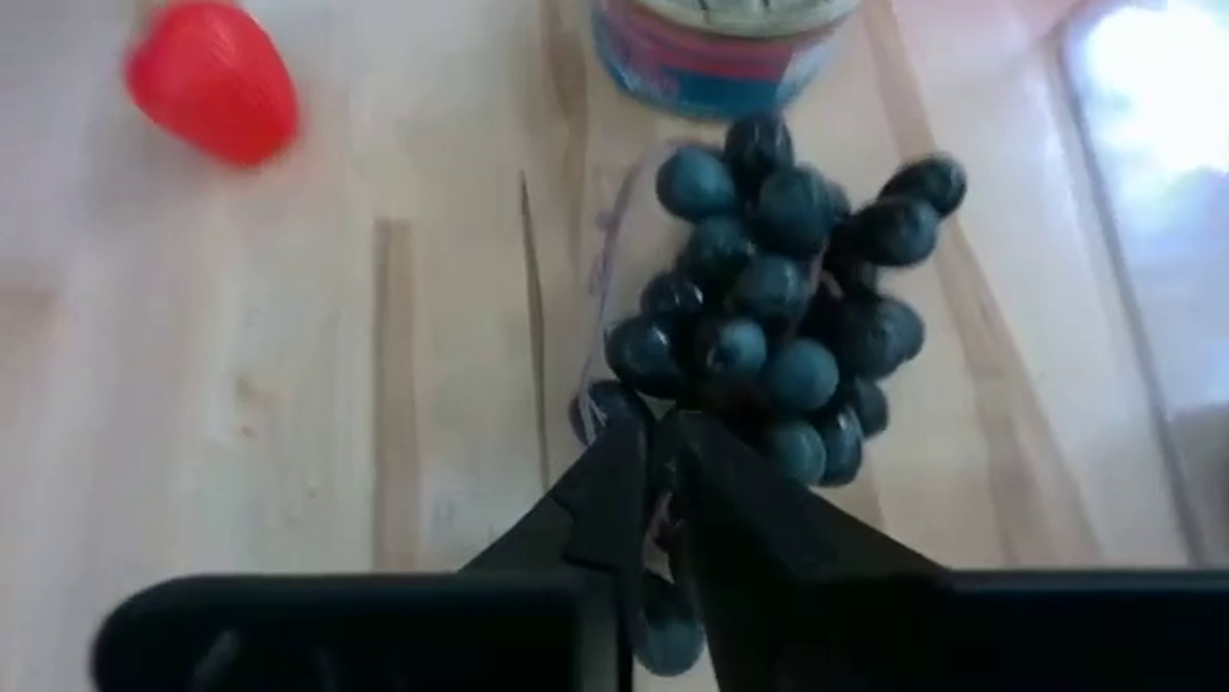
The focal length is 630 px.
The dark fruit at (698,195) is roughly 1.7 centimeters across.
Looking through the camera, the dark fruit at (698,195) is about 15.0 centimeters away.
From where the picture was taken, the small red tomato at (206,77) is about 16.8 centimeters away.
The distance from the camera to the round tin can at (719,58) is 16.9 centimeters.
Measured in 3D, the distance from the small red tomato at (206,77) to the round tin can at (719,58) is 13.9 centimeters.
